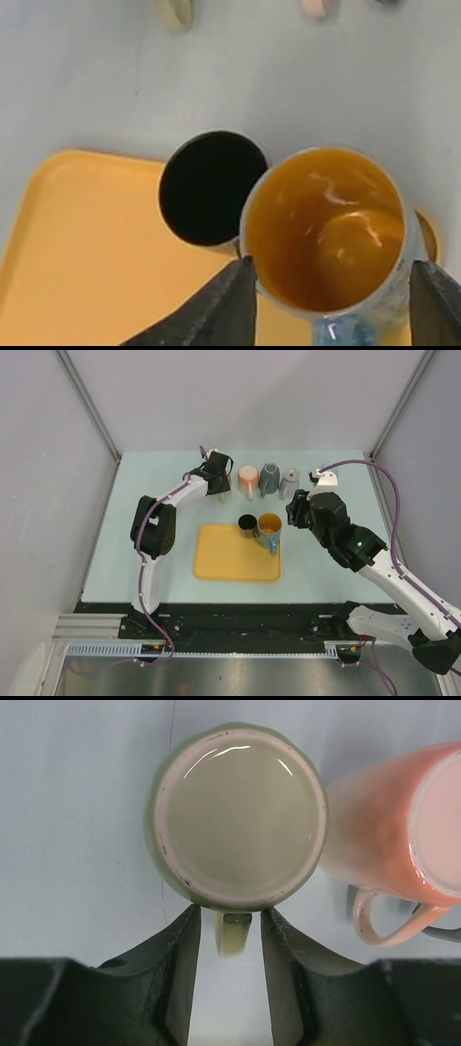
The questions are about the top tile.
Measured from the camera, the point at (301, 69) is 0.48 meters away.
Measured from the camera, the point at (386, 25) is 0.47 meters away.
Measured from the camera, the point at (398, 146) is 0.44 meters away.
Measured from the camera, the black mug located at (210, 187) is 0.41 meters away.
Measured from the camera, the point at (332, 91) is 0.47 meters away.
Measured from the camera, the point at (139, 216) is 0.49 meters away.
